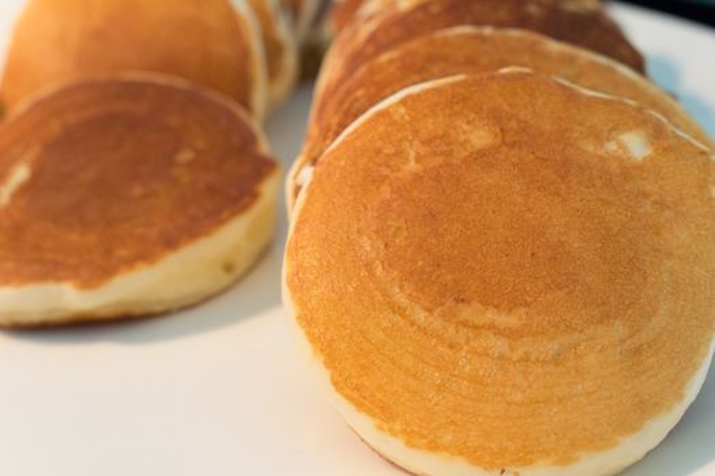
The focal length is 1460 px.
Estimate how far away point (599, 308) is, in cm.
32.1
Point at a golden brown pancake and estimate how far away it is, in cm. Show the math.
Pixel: (477, 59)
Edges: (318, 99), (669, 95)
Span in pixels = sqrt((669 - 318)^2 + (99 - 95)^2) = 351 px
Real span: about 9.0 cm
Depth = focal length * real span / span in pixels = 1460 * 9.0 / 351 = 37.4 cm
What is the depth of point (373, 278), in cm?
33.2
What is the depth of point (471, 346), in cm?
32.2
